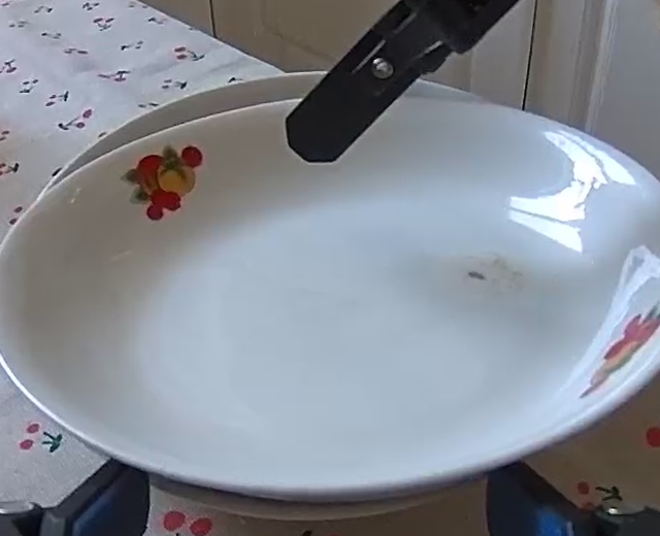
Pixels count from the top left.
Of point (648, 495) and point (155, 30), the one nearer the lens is point (648, 495).
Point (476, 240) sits 20.7 centimetres from the camera.
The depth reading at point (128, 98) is 35.6 centimetres.
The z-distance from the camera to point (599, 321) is 17.0 centimetres.
